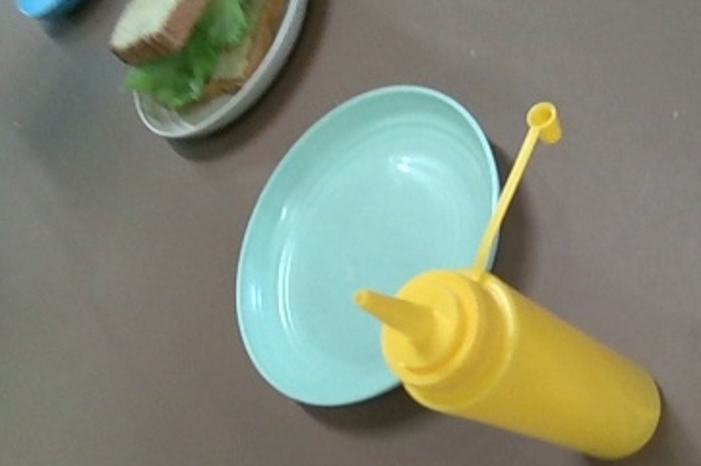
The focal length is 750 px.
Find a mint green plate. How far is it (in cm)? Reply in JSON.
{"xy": [382, 196], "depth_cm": 46.4}
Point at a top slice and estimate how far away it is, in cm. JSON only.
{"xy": [159, 18], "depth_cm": 55.7}
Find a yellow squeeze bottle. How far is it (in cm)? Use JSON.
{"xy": [473, 347], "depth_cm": 22.7}
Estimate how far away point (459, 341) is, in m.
0.227
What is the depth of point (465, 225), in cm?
41.8
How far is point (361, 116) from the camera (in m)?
0.475
